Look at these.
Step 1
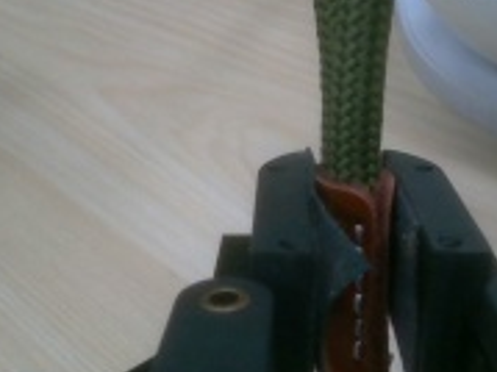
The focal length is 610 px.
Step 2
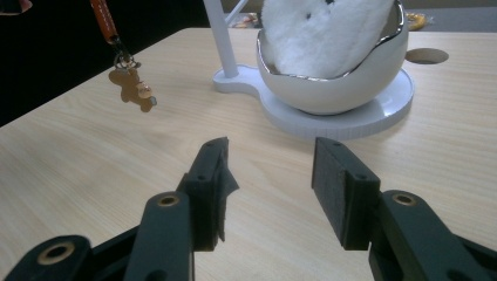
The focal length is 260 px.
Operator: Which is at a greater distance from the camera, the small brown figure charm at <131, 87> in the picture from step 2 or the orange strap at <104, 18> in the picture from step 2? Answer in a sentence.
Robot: Of the pair the small brown figure charm at <131, 87> in the picture from step 2 and the orange strap at <104, 18> in the picture from step 2, the one farther out is the small brown figure charm.
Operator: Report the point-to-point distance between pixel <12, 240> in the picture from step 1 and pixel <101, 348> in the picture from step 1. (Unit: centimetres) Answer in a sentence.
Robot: A straight line from pixel <12, 240> in the picture from step 1 to pixel <101, 348> in the picture from step 1 would be 7.4 cm long.
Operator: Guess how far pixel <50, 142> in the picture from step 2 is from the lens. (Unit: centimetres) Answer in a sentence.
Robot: The range from the camera to pixel <50, 142> in the picture from step 2 is 35.1 cm.
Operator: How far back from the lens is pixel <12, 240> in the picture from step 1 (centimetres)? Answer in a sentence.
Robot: The estimated depth of pixel <12, 240> in the picture from step 1 from the camera is 27.3 cm.
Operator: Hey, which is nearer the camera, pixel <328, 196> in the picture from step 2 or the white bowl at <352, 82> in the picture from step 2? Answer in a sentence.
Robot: From the camera's viewpoint, the closer of pixel <328, 196> in the picture from step 2 and the white bowl at <352, 82> in the picture from step 2 is pixel <328, 196> in the picture from step 2.
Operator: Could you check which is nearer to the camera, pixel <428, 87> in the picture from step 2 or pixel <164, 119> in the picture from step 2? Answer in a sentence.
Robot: Between pixel <428, 87> in the picture from step 2 and pixel <164, 119> in the picture from step 2, the lens is nearest to pixel <428, 87> in the picture from step 2.
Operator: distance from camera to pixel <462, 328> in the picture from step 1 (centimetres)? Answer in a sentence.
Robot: Seen from the camera, pixel <462, 328> in the picture from step 1 lies at a depth of 7.3 cm.
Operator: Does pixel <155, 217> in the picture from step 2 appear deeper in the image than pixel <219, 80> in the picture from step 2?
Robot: No.
